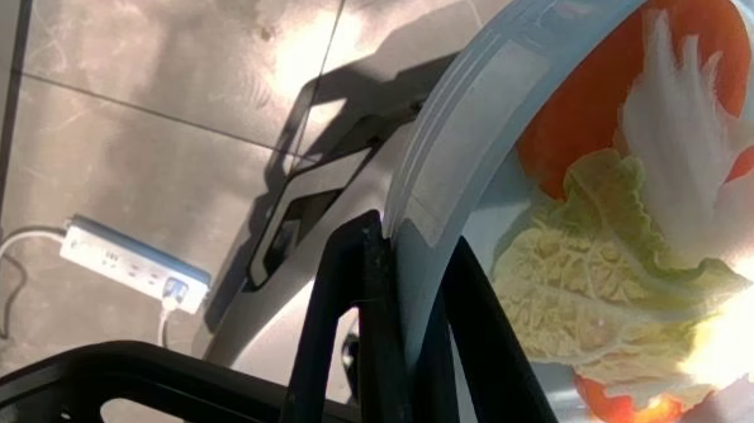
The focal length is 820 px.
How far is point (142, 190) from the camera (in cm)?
112.4
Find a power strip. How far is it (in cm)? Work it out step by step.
Position in the image: (100, 248)
Endpoints: (67, 234), (205, 296)
Size in pixels = √((205 − 67)² + (296 − 234)²) = 151 px
True size ≈ 21.0 cm
Distance from the camera = focal length × true size / size in pixels = 820 × 21.0 / 151 = 114.0 cm
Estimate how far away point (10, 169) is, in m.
1.118
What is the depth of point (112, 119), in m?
1.079
